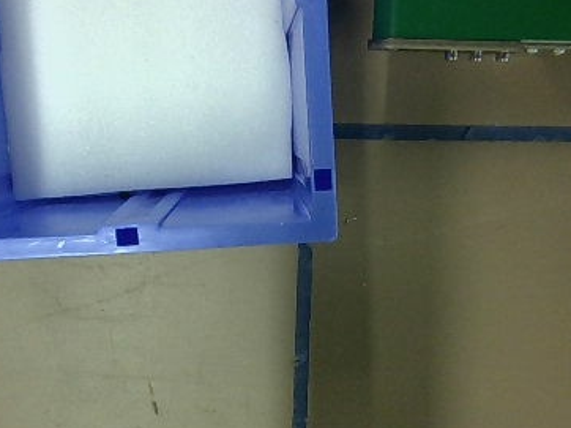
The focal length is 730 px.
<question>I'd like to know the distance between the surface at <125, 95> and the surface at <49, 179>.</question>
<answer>70 millimeters</answer>
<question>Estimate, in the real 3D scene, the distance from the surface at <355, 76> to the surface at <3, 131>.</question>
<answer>220 millimeters</answer>
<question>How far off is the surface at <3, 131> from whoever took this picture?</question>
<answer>440 millimeters</answer>
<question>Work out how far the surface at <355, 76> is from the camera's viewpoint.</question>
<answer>473 millimeters</answer>
